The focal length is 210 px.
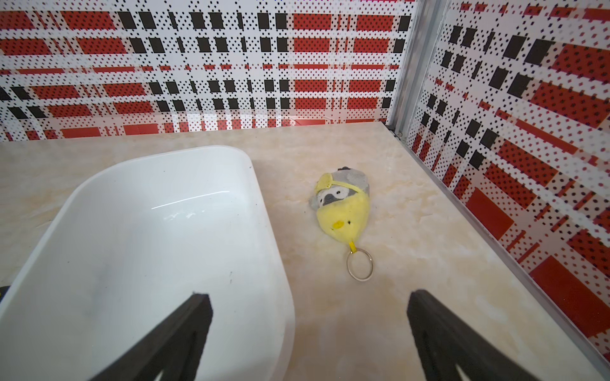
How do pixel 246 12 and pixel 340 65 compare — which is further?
pixel 340 65

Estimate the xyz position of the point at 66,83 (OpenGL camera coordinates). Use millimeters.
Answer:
(-447, 181, -396)

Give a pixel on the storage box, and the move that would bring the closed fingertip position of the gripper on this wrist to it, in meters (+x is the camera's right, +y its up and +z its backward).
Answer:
(148, 247), offset (-0.175, -0.011, -0.140)

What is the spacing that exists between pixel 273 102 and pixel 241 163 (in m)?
0.259

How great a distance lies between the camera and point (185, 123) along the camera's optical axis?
18.47 inches

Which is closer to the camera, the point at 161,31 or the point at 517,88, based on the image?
the point at 517,88

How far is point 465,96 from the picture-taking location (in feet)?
1.122

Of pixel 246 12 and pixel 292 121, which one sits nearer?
pixel 246 12

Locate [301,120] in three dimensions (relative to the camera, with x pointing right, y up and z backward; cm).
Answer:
(-1.0, 14.4, -48.9)

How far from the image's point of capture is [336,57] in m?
0.425

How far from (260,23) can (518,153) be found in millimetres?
438

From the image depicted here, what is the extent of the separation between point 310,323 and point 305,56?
0.422 metres

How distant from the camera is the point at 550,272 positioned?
0.816ft

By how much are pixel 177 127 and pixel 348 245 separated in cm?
44.4

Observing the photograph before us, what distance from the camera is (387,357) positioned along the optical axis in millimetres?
164

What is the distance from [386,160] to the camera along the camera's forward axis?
14.50 inches

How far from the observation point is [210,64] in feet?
1.351

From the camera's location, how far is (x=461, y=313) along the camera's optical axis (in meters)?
0.191
